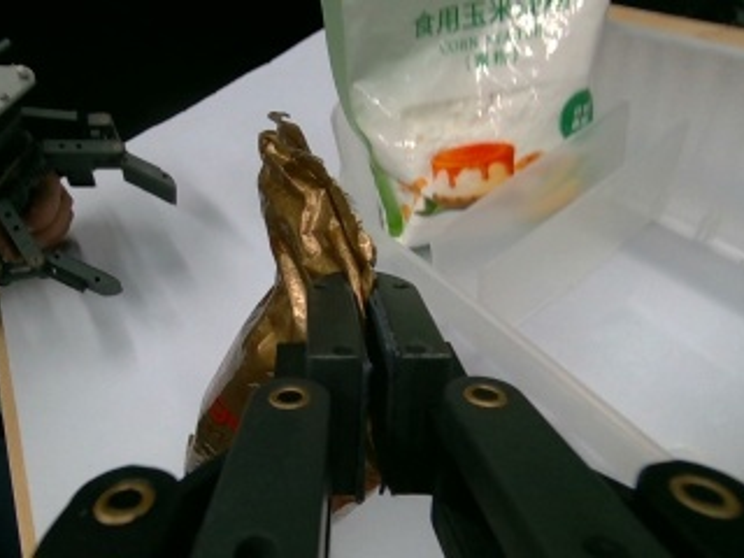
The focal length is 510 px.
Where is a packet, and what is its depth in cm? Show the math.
Pixel: (461, 75)
Edge pixels: (349, 123), (589, 123)
Apparent size = 589 - 349 = 240 px
True size ~ 11.9 cm
Distance from the camera = focal length * true size / apparent size = 510 * 11.9 / 240 = 25.3 cm
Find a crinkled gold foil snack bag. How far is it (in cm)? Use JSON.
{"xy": [322, 242], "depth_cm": 11.9}
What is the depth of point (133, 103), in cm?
103.8
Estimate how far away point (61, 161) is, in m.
0.314
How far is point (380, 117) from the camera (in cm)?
25.3
